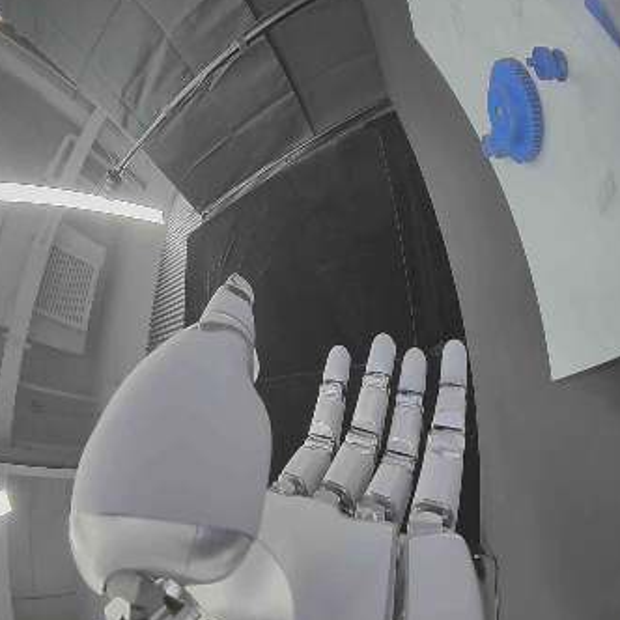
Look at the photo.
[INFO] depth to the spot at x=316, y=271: 0.97 meters.
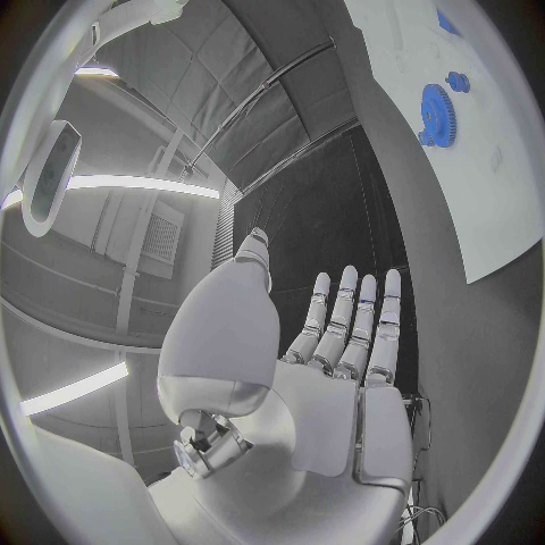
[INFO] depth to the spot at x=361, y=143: 0.76 meters.
